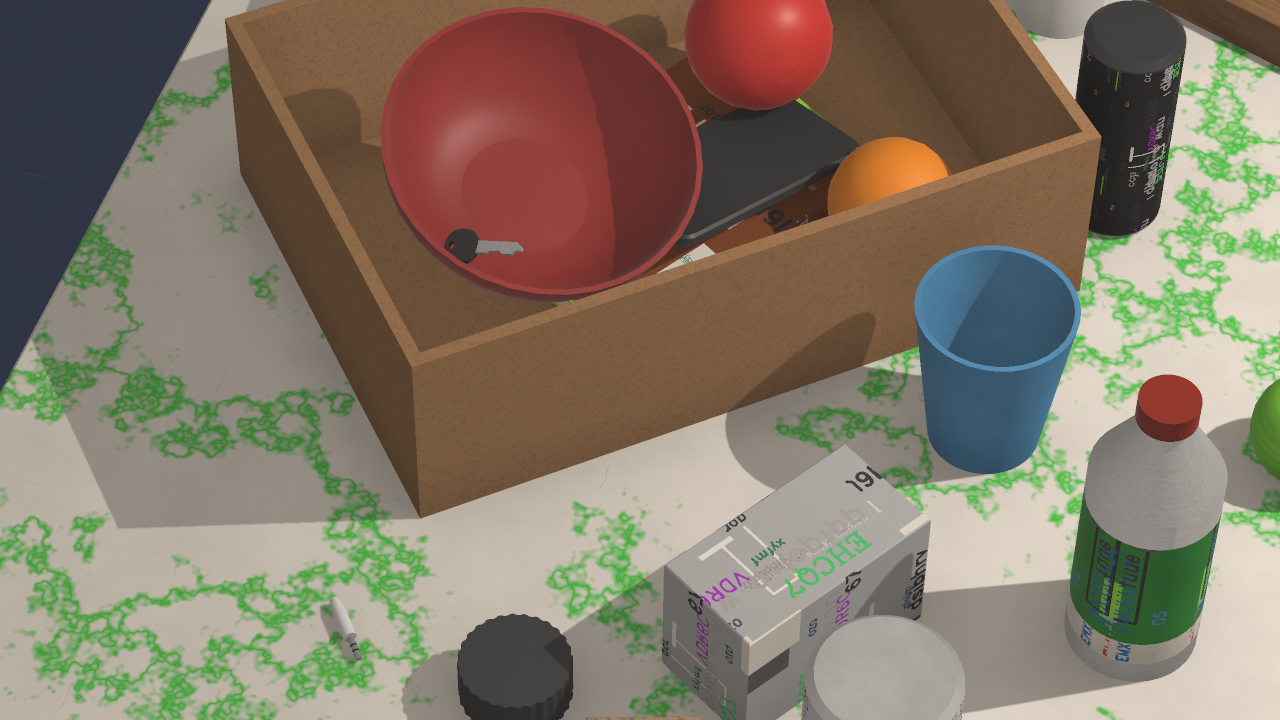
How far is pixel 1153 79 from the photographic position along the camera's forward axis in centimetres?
205.0

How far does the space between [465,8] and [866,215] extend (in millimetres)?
280

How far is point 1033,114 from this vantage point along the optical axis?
82.07 inches

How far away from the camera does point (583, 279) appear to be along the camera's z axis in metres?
2.051

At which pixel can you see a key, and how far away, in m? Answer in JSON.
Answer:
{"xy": [476, 246], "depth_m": 2.017}

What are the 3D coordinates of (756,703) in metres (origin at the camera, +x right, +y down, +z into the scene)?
(0.056, 0.166, 1.914)

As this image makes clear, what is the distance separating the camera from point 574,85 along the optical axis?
2097mm

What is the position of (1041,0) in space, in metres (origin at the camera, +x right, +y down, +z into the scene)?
(0.224, -0.201, 2.219)

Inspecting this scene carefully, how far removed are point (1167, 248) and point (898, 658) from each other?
0.404m

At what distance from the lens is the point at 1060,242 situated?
208.1 cm

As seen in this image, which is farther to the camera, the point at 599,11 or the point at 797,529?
the point at 599,11

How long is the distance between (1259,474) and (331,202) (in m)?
0.495

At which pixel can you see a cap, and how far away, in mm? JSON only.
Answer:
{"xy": [515, 670], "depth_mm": 1928}

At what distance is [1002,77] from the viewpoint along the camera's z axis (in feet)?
6.917

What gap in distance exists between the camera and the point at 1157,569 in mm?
1887

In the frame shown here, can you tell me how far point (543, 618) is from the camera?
197.9cm

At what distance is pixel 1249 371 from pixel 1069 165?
0.506 ft

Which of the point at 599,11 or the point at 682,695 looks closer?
the point at 682,695

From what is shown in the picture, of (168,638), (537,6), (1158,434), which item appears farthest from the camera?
(537,6)
